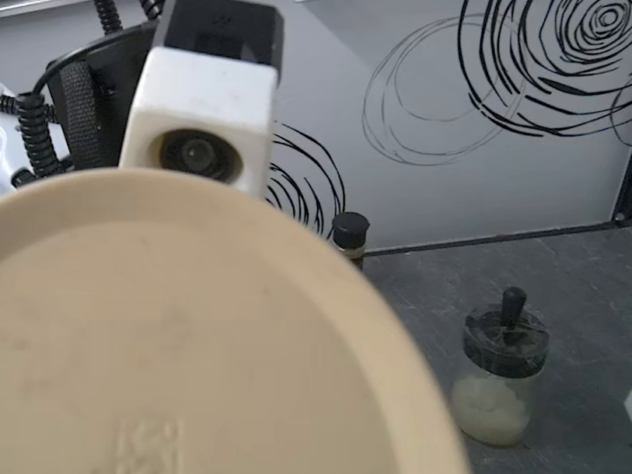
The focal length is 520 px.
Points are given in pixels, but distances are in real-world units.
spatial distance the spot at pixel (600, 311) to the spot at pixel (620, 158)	10.2 in
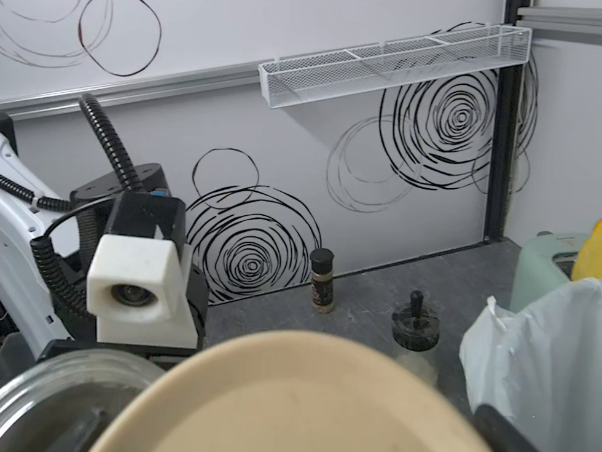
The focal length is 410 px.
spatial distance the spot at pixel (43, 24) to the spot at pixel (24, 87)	3.8 in
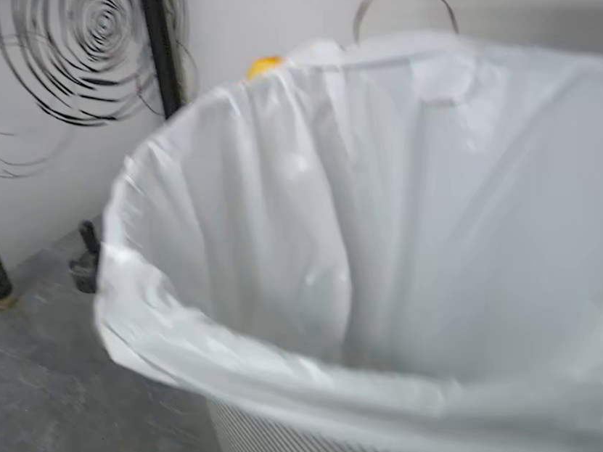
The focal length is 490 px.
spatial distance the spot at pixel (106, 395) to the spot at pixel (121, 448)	2.7 in
